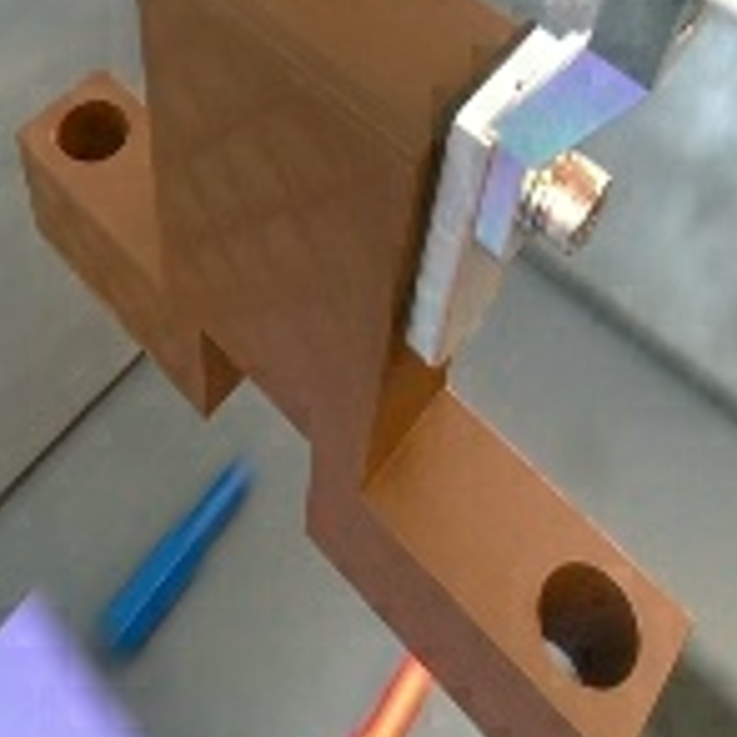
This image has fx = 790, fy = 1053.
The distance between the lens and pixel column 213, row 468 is 17.7 in.
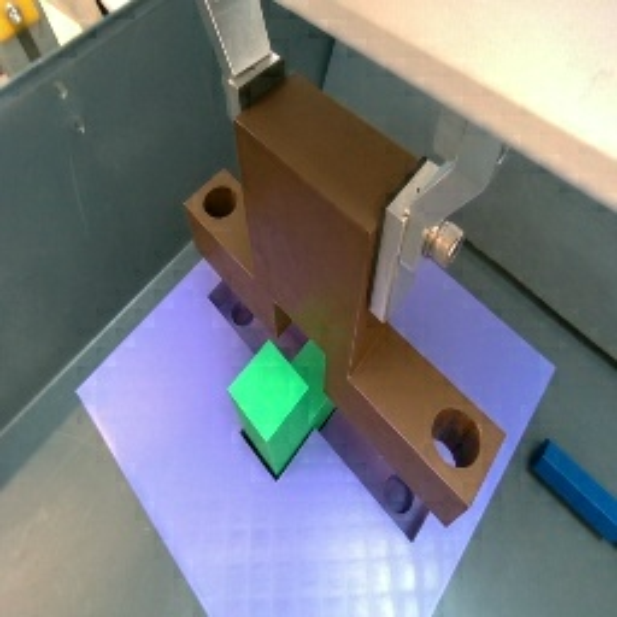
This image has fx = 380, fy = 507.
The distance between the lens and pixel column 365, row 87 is 15.1 in.
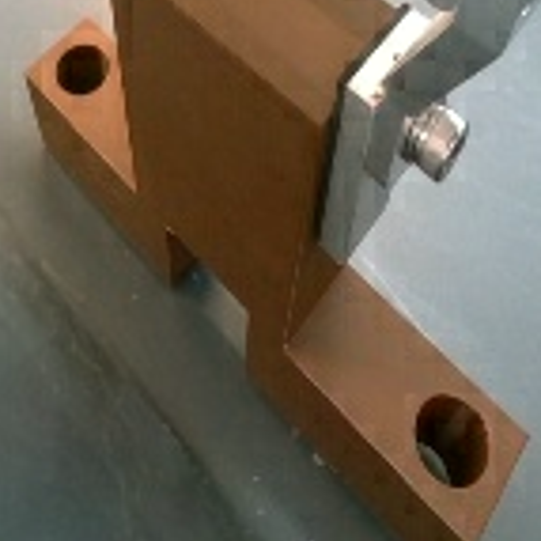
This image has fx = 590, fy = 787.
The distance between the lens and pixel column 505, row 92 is 10.2 in.
